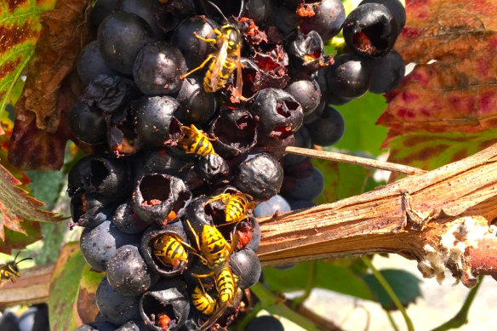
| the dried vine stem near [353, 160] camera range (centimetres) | 24.0 |
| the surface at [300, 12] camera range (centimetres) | 24.0 |
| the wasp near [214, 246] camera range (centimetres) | 22.1 |
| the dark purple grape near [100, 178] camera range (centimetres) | 23.7 |
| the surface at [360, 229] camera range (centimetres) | 23.3 |
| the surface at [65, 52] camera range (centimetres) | 25.3 |
